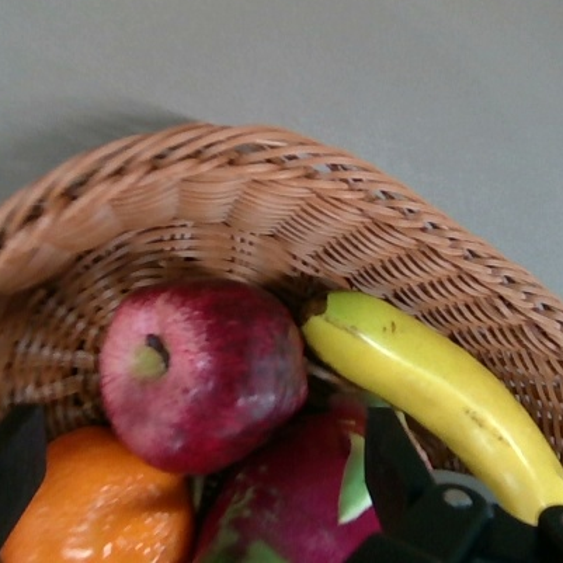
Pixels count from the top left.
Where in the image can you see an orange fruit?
(100, 507)
